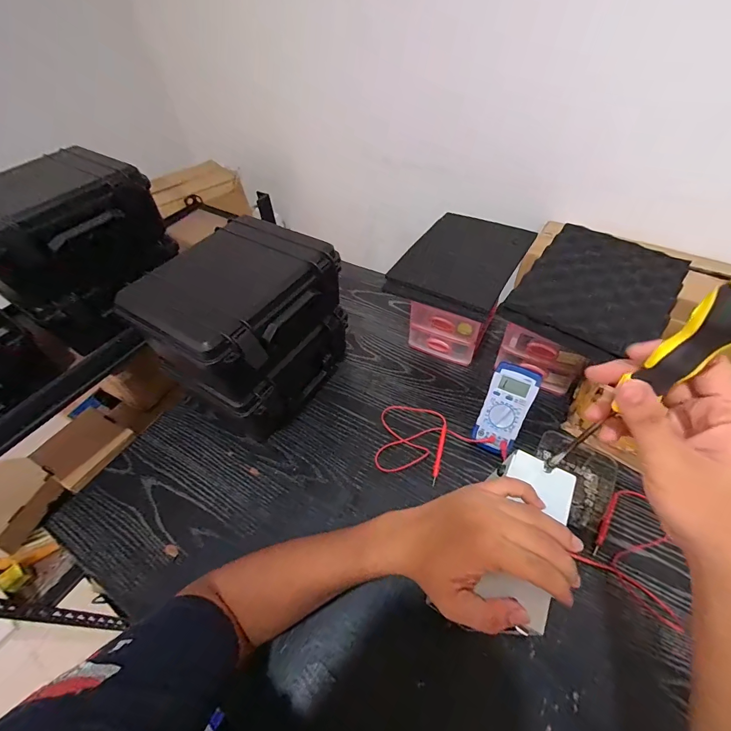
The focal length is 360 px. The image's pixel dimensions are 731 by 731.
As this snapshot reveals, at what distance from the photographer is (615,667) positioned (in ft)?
1.35

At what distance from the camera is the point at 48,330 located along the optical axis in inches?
23.71

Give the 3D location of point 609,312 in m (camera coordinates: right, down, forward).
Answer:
(0.358, -0.077, 0.527)

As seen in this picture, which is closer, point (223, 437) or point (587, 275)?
point (587, 275)

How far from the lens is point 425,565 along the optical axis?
0.31m

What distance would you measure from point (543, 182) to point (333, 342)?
1.09 m

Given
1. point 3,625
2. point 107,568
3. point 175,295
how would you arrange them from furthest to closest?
point 3,625 > point 175,295 > point 107,568

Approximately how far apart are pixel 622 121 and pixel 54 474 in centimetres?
177.5

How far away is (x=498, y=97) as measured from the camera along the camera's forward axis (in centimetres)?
113.5

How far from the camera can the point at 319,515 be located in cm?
54.4

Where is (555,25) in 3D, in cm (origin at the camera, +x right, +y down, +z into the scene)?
(52.9, -94.9, 100.3)

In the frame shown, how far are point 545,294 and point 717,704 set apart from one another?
46.4cm

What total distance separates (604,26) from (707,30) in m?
0.26

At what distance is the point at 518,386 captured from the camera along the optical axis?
0.56 m

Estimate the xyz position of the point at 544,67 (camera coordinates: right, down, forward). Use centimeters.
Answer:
(52.6, -87.3, 105.3)

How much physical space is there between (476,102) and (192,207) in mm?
968

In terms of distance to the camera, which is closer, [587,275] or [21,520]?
[587,275]

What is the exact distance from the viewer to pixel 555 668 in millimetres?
416

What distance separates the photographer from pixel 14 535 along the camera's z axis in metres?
0.75

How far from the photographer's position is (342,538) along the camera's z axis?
1.228ft

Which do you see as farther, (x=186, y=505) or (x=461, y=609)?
(x=186, y=505)

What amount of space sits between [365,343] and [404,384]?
13.1 cm

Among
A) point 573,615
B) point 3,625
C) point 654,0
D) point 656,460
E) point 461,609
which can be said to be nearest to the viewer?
point 656,460
